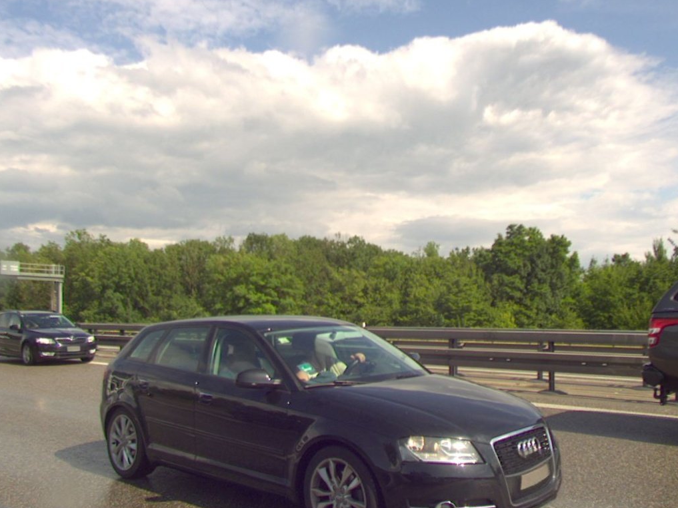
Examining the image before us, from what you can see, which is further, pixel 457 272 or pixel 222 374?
pixel 457 272

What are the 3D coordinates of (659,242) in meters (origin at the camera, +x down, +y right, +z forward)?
(-1.02, 28.74, 59.43)

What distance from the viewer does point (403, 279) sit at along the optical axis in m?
66.3

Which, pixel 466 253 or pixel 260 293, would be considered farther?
pixel 466 253

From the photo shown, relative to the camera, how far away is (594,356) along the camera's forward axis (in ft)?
33.6

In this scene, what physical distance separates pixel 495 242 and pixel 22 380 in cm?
6003

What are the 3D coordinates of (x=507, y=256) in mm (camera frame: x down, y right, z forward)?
(321, 16325, 64448)

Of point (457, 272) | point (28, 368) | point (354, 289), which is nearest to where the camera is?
point (28, 368)

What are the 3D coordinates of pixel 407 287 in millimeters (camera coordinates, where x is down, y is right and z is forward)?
(3416, 7116, 68472)

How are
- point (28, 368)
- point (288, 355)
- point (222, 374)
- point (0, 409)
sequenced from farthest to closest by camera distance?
point (28, 368) → point (0, 409) → point (288, 355) → point (222, 374)

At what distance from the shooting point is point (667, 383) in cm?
679

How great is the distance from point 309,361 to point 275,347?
360mm

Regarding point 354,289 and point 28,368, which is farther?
point 354,289

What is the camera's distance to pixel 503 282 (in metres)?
64.0

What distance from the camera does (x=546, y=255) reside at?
2579 inches

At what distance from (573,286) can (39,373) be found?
57.2 meters

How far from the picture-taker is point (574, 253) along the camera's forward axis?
6788 cm

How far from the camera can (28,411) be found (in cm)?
987

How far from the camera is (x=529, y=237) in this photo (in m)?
67.4

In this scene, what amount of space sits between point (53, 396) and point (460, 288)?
160 feet

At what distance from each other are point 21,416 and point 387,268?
202ft

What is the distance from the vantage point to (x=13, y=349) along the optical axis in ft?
60.0

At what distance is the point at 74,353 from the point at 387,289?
165ft
